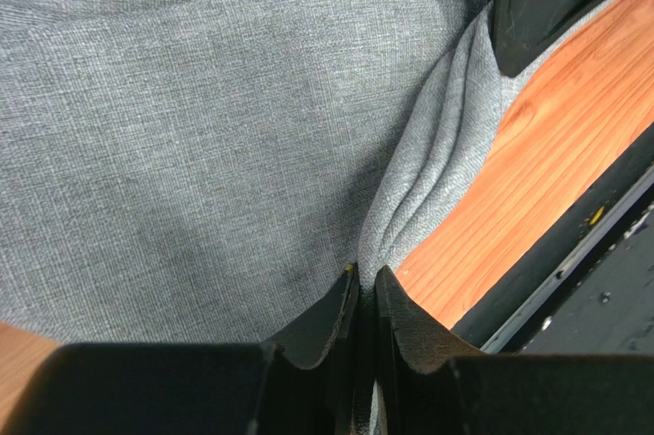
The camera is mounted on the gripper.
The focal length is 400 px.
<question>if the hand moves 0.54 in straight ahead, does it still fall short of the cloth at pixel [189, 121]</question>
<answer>yep</answer>
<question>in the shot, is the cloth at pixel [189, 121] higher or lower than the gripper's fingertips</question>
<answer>higher</answer>
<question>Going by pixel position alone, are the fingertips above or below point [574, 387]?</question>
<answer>above</answer>
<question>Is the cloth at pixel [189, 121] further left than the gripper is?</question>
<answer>yep</answer>
